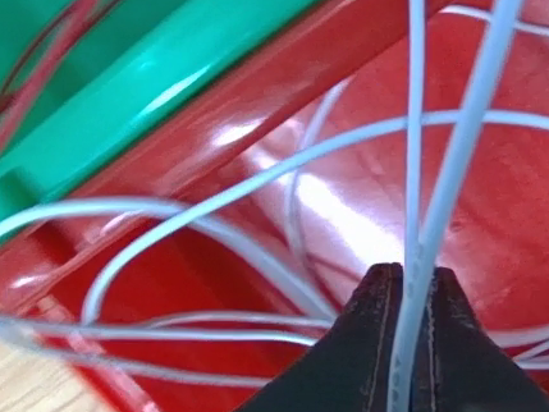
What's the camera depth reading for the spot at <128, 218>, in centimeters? 13.4
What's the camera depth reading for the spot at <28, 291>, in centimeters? 14.5
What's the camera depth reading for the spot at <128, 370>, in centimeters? 17.8
